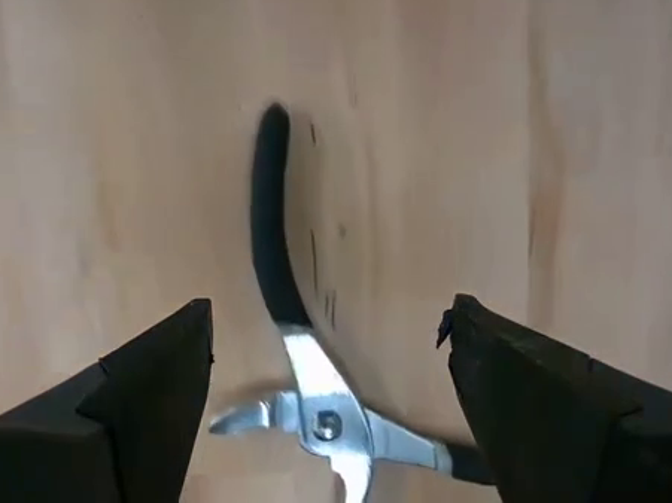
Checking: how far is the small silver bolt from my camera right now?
17.7 centimetres

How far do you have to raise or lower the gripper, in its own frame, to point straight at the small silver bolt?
down: 7.0 centimetres

